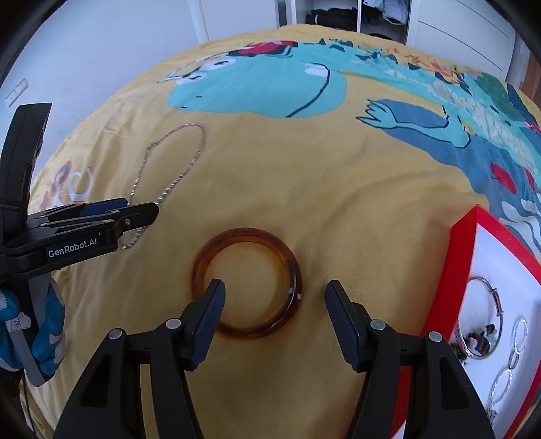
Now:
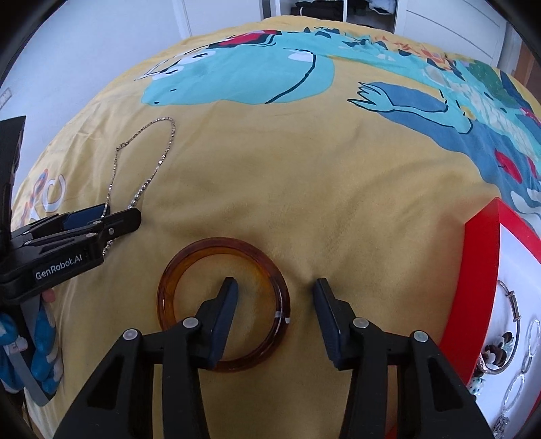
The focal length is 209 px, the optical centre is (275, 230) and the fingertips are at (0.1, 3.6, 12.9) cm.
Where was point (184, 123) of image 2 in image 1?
[213, 129]
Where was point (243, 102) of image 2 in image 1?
[266, 114]
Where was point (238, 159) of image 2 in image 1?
[262, 165]
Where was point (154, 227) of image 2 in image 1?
[187, 217]
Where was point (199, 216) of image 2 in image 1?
[228, 210]
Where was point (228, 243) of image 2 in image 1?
[253, 233]
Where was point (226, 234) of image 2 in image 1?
[252, 225]
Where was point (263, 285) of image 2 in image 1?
[281, 267]
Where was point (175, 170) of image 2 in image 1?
[207, 170]
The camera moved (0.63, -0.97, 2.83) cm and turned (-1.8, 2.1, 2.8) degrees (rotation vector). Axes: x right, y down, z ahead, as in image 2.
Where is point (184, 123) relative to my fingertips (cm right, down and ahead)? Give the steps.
Match in image 1: (213, 129)
Lens distortion: too large to triangulate
Estimated depth ≈ 17.0 cm
Right of the camera ≈ -8.9 cm
Down from the camera ≈ -10.4 cm
Offset = (right, down, depth) - fingertips = (-8.9, -10.4, 17.0) - (0.1, 3.6, 12.9) = (-9.0, -14.0, 4.1) cm
Between the fingers? no
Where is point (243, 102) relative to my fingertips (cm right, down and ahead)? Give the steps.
Match in image 1: (266, 114)
Lens distortion: too large to triangulate
Estimated depth ≈ 17.8 cm
Right of the camera ≈ -3.1 cm
Down from the camera ≈ -12.8 cm
Offset = (right, down, depth) - fingertips = (-3.1, -12.8, 17.8) - (0.1, 3.6, 12.9) = (-3.2, -16.4, 4.9) cm
Between the fingers? no
